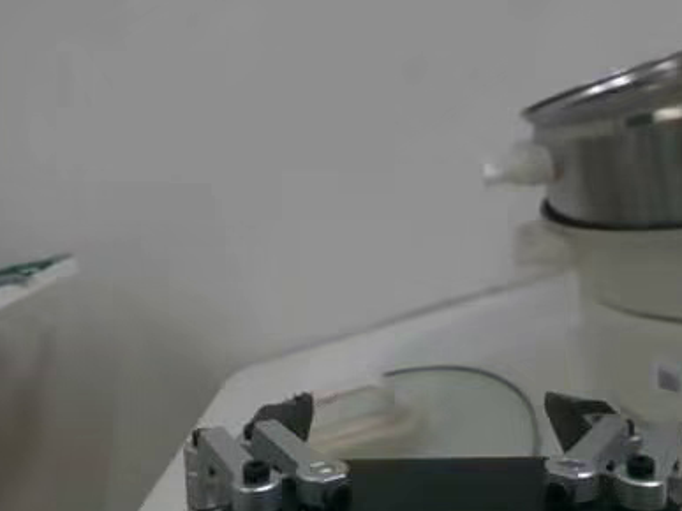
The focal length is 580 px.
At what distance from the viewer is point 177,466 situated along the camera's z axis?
58.1 centimetres

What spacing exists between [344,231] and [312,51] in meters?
0.216

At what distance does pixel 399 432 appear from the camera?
1.416ft

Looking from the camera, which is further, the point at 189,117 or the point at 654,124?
the point at 189,117

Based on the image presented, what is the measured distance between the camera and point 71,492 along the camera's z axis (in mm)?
879

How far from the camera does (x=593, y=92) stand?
46.6 cm

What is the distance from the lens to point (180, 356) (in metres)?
0.805

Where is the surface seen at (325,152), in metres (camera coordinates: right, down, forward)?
(-0.017, -0.125, 0.713)

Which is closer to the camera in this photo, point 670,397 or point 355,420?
point 670,397

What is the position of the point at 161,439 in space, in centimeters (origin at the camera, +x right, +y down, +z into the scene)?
(-25.1, 26.0, 83.8)

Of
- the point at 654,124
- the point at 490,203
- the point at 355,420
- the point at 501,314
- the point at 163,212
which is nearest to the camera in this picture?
the point at 654,124

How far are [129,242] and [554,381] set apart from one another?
55.8 cm

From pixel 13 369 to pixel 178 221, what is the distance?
0.330m

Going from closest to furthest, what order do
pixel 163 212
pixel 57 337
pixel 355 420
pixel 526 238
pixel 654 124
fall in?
pixel 654 124 → pixel 526 238 → pixel 355 420 → pixel 163 212 → pixel 57 337

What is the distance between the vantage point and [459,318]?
0.678 meters

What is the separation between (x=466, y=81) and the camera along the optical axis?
669 millimetres

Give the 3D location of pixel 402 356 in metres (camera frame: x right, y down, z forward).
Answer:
(0.068, 0.110, 0.628)

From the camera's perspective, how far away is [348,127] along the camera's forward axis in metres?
0.702

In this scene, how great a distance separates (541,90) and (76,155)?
57.5 cm

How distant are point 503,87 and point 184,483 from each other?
0.538m

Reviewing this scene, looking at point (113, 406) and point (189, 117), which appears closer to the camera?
point (189, 117)

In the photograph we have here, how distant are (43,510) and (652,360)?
0.899m

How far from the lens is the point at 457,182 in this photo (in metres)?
0.698
